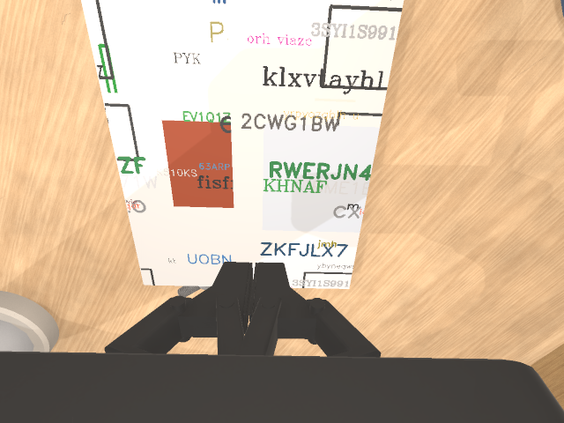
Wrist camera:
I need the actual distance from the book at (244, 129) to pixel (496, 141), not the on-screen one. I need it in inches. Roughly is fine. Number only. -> 7
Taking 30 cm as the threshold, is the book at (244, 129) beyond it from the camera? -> No.
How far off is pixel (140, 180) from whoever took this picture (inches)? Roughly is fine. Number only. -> 9
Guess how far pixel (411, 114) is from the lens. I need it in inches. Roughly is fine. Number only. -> 9
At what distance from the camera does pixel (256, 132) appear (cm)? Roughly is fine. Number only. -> 21
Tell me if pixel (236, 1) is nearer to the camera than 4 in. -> No.
